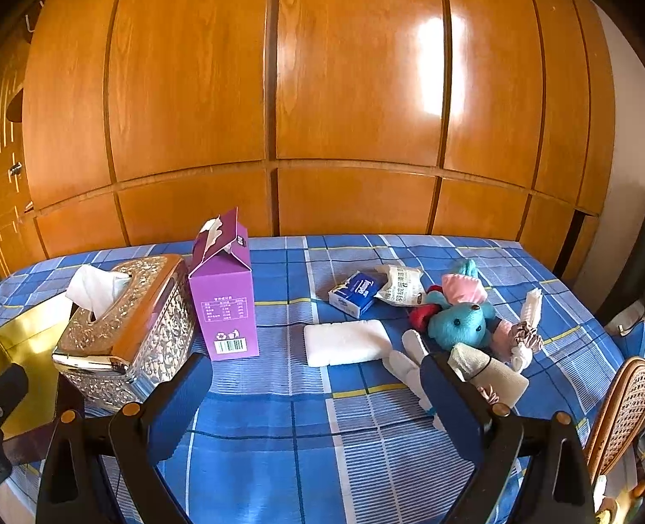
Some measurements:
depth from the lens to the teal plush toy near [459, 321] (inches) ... 10.7
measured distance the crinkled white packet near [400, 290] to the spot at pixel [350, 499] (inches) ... 10.7
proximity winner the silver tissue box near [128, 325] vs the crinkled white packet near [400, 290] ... silver tissue box
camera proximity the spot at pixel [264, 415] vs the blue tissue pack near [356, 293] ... spot at pixel [264, 415]
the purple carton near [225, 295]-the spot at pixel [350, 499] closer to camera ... spot at pixel [350, 499]
